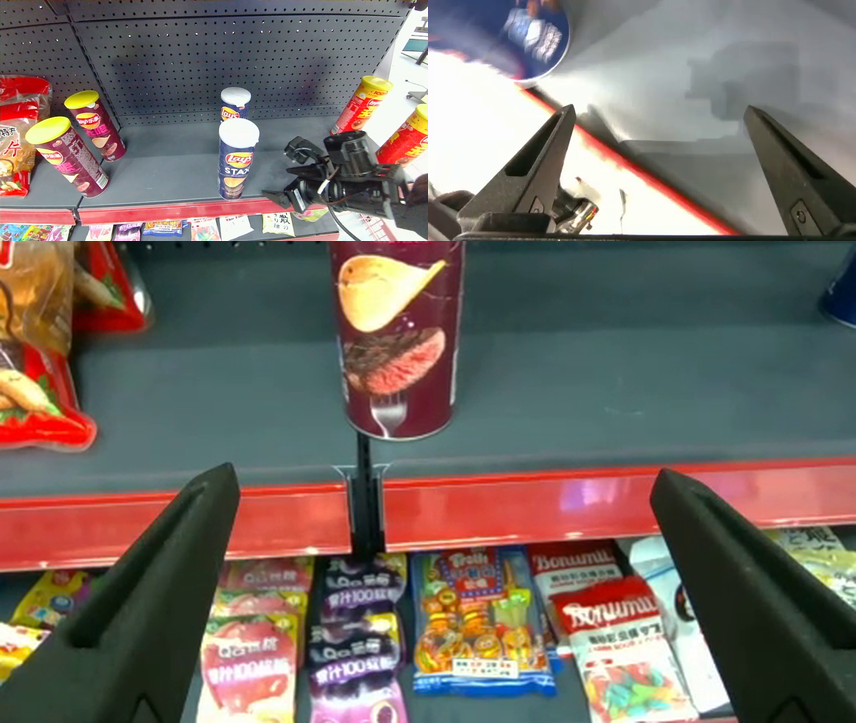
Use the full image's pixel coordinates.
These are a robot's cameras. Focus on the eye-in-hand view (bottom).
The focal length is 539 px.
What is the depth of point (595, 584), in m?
0.708
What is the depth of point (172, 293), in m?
0.413
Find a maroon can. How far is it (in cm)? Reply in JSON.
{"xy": [397, 312], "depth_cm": 24.1}
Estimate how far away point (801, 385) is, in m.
0.346
